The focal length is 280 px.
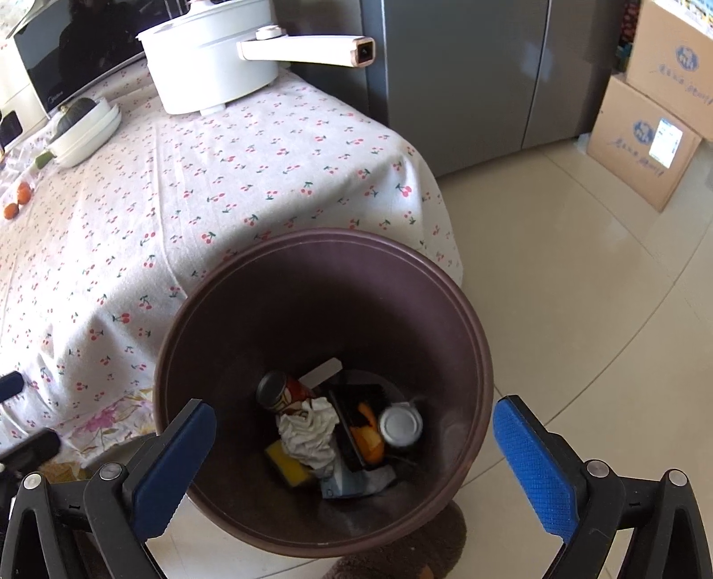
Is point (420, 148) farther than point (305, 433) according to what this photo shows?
Yes

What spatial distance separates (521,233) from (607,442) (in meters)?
0.430

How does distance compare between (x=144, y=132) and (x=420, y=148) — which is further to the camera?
(x=420, y=148)

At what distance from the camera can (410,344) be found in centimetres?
33.4

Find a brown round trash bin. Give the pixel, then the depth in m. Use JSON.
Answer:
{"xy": [312, 236], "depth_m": 0.280}

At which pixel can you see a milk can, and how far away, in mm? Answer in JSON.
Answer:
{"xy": [400, 425], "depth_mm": 368}

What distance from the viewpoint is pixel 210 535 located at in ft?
1.230

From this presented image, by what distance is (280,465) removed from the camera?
33.4 cm

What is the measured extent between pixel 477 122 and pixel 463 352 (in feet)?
1.822

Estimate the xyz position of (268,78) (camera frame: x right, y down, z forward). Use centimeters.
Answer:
(-14.6, -36.8, 42.2)

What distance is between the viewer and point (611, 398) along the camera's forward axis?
38.2cm

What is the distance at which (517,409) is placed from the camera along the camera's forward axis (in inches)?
3.60

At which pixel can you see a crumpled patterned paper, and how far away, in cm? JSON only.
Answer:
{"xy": [307, 432], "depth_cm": 34.7}

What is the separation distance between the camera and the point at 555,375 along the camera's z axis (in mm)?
415

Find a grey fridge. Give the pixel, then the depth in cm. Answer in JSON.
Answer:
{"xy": [468, 75], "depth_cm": 47.3}

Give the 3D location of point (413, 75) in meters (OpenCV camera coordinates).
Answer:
(0.097, -0.374, 0.431)

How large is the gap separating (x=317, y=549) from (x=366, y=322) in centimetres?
25.2

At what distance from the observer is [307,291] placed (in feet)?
1.073

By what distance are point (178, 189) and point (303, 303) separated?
0.631 ft

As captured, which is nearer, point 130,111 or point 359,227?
point 359,227

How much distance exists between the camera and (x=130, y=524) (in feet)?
0.144
